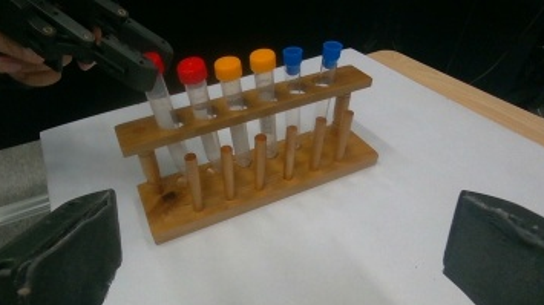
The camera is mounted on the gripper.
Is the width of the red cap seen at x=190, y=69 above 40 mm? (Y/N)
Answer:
N
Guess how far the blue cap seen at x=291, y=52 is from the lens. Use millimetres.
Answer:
I'd say 285 mm.
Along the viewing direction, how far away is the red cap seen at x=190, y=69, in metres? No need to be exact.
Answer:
0.24 m.
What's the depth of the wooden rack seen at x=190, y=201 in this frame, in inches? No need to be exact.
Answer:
Approximately 12 in.
